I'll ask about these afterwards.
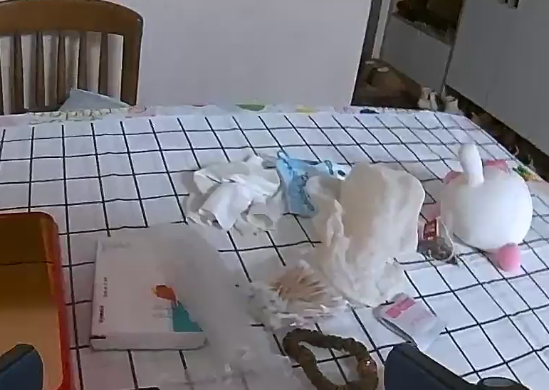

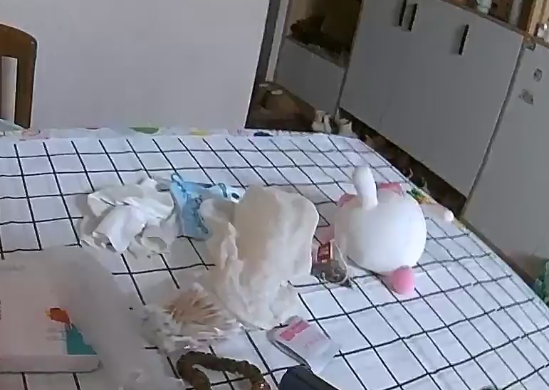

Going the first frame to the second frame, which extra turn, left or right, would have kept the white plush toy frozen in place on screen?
left
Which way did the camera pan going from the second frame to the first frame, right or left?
left
